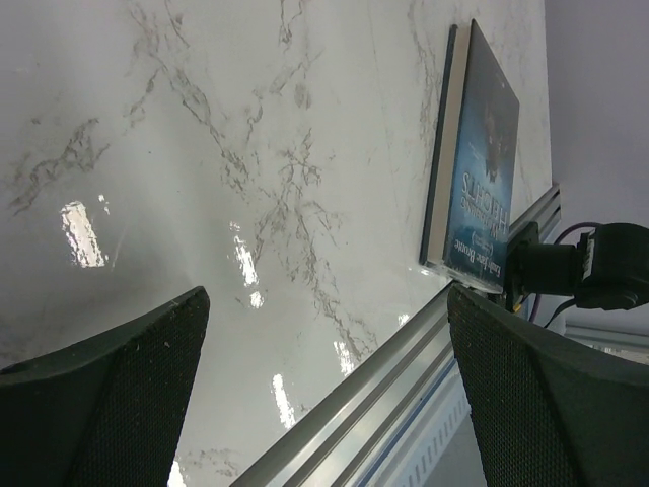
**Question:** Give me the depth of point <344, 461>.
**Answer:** about 9.7 in

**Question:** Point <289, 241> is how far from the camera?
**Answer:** about 8.2 in

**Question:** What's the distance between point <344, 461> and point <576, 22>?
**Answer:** about 28.3 in

